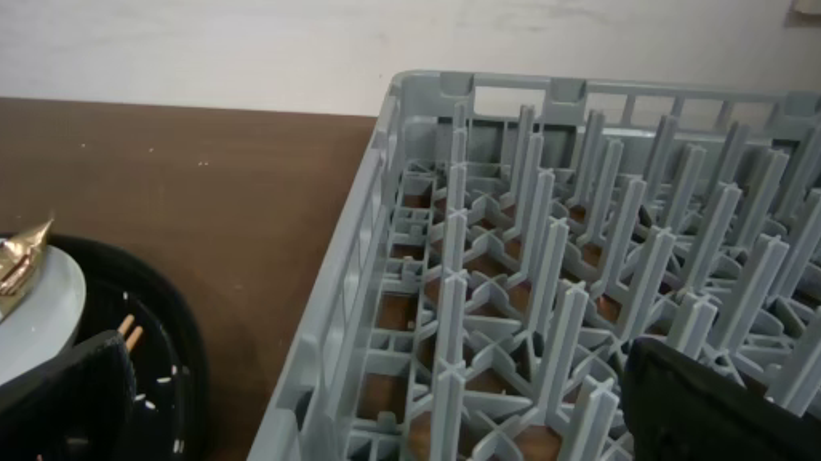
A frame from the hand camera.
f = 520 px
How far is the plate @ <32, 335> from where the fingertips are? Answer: It measures 31.5 cm.
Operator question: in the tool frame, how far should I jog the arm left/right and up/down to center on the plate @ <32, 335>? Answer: Go 21.3 cm left and 15.3 cm down.
